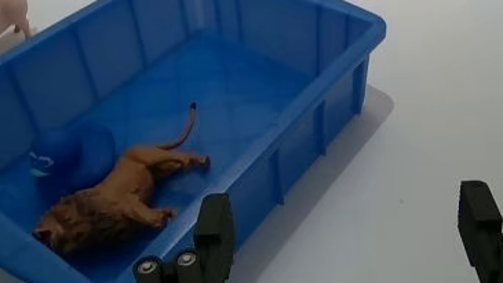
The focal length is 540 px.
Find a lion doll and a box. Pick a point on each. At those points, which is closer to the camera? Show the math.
Lion doll: at (112, 198), depth ≈ 29.3 cm
Box: at (303, 18), depth ≈ 39.4 cm
Depths: 29.3 < 39.4
Closer: lion doll
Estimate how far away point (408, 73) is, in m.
0.436
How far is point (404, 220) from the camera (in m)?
0.329
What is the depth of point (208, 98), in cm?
40.0
